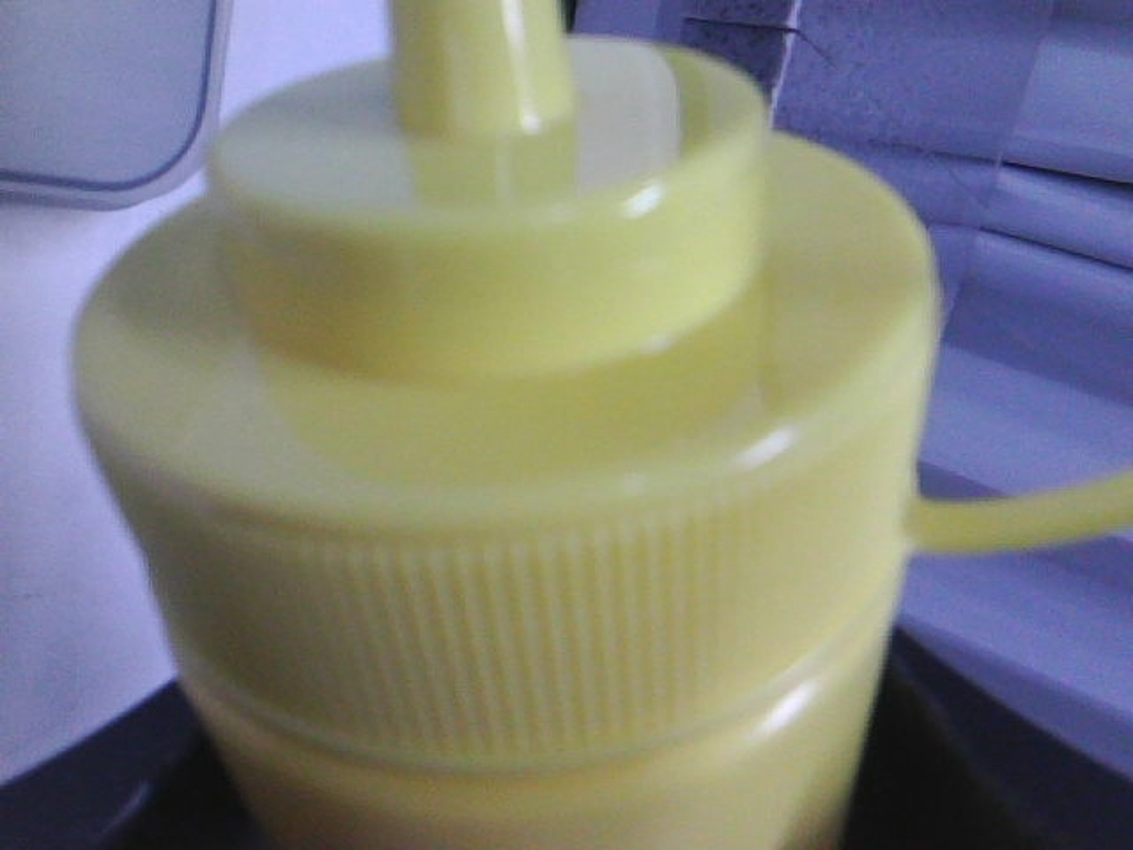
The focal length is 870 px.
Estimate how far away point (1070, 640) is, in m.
0.860
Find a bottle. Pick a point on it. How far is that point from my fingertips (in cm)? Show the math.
Where the fingertips would meet: at (583, 643), depth ≈ 11.7 cm
Bottle: at (505, 408), depth ≈ 5.8 cm
Forward = object depth - fingertip depth = 5.8 - 11.7 = -5.9 cm
Right of the fingertips ≈ -0.7 cm
Down from the fingertips ≈ -3.2 cm
Distance = sqrt(forward^2 + right^2 + down^2) = sqrt((-5.9)^2 + (-0.7)^2 + (-3.2)^2) = 6.7 cm
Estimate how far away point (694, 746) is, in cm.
6.1
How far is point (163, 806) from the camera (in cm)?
6.4
